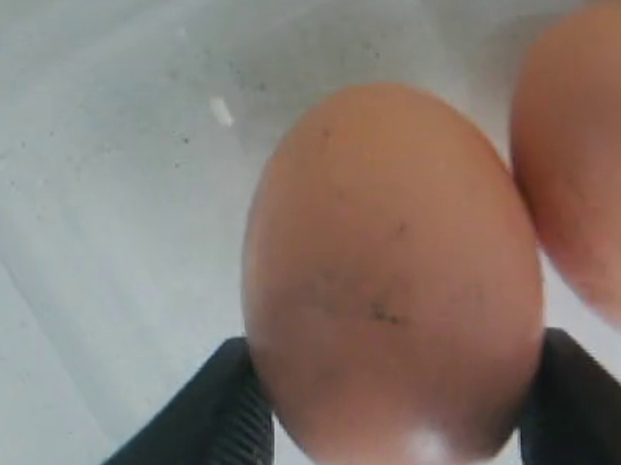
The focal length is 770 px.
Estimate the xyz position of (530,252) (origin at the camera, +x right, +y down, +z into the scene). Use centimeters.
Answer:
(3.0, 0.3, 10.4)

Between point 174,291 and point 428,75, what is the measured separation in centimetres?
6.3

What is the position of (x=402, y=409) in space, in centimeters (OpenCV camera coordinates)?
(1.1, 2.2, 9.6)

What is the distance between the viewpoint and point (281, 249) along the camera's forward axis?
0.103 meters

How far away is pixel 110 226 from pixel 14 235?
0.057ft

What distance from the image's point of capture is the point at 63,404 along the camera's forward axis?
0.159 m

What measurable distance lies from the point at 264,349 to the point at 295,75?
0.184 feet

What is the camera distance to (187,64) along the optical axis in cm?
14.0

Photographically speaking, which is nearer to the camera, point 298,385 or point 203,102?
point 298,385

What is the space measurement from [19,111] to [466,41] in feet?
0.267

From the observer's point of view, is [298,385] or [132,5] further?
[132,5]

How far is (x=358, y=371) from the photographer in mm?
96

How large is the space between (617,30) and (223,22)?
0.223 feet

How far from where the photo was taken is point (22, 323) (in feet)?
0.508

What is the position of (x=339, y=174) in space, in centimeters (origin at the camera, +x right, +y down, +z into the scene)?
(0.4, -0.8, 10.2)

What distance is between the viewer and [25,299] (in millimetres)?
154

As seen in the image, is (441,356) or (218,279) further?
(218,279)

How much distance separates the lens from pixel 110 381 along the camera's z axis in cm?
15.7

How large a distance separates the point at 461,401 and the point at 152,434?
3.6cm

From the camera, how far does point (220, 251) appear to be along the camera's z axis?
0.149 m

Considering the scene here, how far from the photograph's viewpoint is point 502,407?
0.098 m
